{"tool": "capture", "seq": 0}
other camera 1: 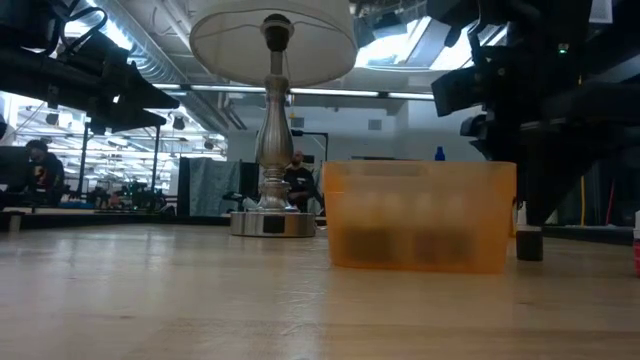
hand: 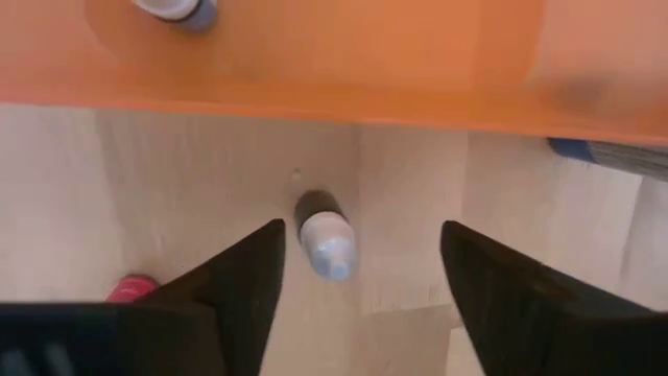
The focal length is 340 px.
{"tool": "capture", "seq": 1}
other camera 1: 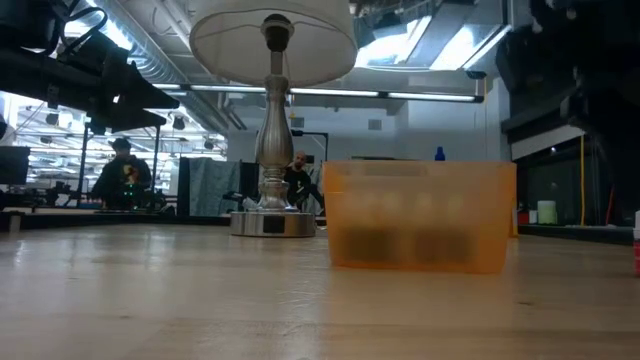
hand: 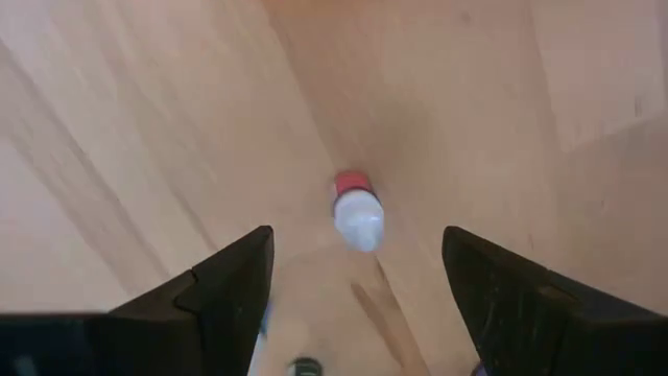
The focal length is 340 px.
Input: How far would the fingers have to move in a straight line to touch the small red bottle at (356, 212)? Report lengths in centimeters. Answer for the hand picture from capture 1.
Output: 1.3 cm
